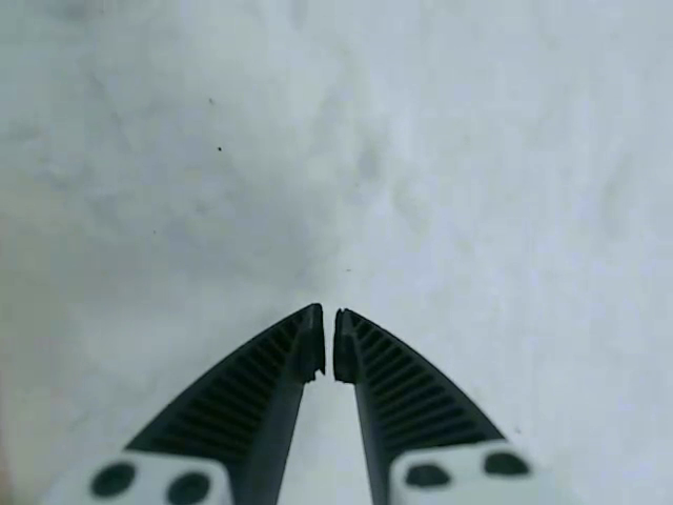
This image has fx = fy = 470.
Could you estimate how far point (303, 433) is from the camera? approximately 15.1 centimetres
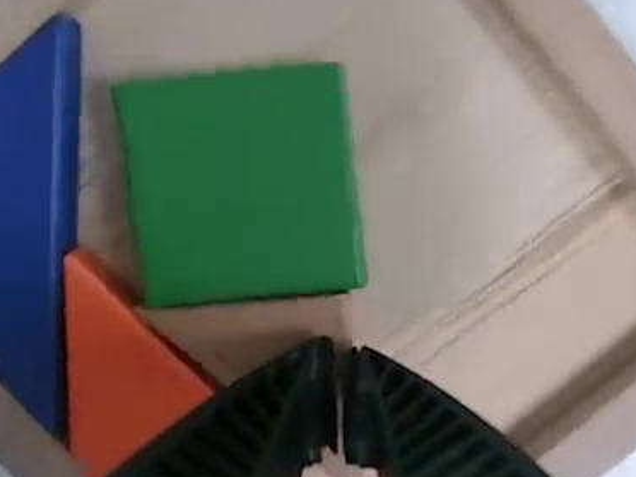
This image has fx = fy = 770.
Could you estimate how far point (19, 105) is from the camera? approximately 12.5 centimetres
